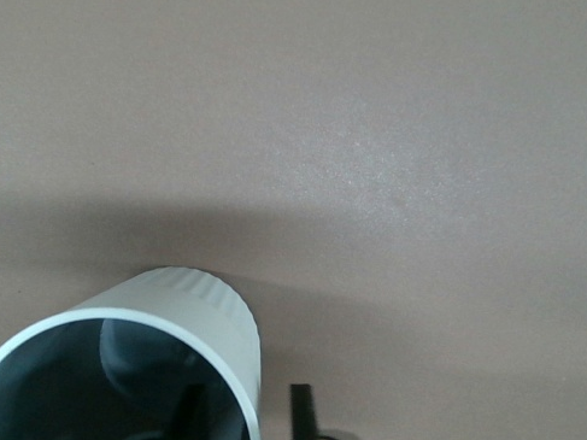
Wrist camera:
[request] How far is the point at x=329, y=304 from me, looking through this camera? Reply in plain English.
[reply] I'd estimate 8.1 in.
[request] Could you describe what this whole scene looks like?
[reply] A pale, hollow cylindrical object with ridges near its far end sits at the lower left, its dark interior facing the camera. Dark gripper fingers poke in from the bottom edge, one of them seen against the object's opening. The rest of the view is a plain beige-grey surface with soft shadows and a faint shiny patch.
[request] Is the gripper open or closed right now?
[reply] It looks open.
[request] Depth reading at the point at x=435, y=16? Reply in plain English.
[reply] The point at x=435, y=16 sits about 7.9 in away.
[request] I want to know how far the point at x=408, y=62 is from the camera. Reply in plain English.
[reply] Somewhere near 8.0 in.
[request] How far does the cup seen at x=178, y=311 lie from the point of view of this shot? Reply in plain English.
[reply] It's about 5.6 in away.
